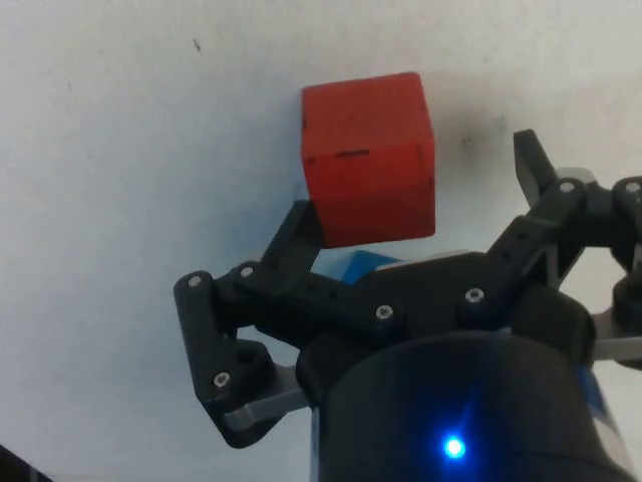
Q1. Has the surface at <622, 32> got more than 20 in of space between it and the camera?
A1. no

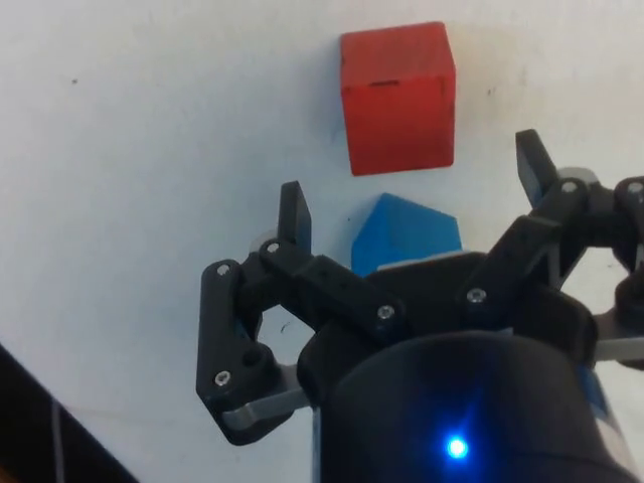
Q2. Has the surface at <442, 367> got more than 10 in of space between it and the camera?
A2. no

